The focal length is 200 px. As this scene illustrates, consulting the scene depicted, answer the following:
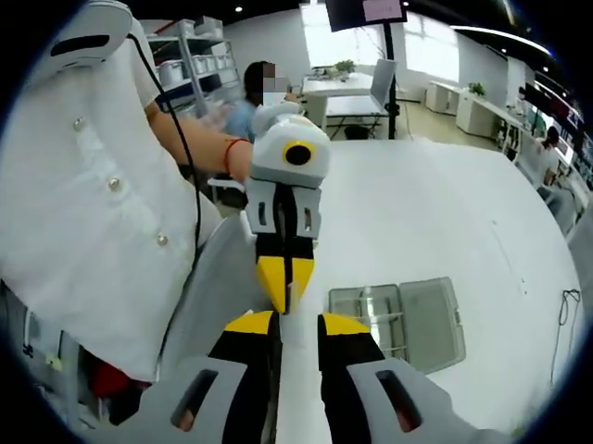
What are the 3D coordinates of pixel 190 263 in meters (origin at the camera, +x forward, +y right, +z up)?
(0.231, -0.142, -0.049)

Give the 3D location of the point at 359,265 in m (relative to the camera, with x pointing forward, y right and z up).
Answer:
(0.366, 0.121, -0.076)

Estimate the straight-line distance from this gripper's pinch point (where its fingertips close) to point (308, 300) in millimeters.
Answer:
223

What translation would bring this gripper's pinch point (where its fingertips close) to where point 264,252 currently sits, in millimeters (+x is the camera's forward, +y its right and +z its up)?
(35, -31, 40)

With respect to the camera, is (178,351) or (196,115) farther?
(196,115)

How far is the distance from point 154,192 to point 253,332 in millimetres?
194

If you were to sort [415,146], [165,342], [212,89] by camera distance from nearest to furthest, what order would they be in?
[165,342], [415,146], [212,89]

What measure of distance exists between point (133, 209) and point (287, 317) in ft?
0.95

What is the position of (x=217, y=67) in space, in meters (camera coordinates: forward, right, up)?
(1.843, -1.082, 2.153)

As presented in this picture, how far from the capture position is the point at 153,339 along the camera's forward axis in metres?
0.15

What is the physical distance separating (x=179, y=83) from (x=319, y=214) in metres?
1.97

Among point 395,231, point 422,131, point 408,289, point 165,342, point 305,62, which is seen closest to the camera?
point 165,342

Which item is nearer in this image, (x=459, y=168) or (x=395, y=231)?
(x=395, y=231)

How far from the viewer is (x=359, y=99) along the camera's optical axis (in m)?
0.80

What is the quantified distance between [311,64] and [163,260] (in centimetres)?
476.0

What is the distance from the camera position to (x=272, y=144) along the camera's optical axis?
0.510 feet

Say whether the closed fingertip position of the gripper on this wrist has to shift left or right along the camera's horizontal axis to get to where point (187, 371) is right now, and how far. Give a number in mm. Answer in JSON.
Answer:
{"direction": "left", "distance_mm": 42}

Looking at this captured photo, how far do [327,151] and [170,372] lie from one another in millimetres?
305

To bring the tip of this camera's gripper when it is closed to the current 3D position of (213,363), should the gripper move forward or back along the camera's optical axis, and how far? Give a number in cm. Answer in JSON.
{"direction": "back", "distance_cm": 7.1}

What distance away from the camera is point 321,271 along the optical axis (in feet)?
1.22

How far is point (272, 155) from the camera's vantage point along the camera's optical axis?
0.16 metres

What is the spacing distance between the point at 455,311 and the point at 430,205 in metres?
0.29

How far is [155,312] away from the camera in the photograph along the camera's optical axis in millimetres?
160

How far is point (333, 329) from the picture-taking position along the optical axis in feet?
0.28

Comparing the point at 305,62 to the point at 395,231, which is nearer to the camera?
the point at 395,231

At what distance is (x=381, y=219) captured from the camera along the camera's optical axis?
430 millimetres

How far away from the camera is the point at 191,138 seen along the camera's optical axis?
0.26 m
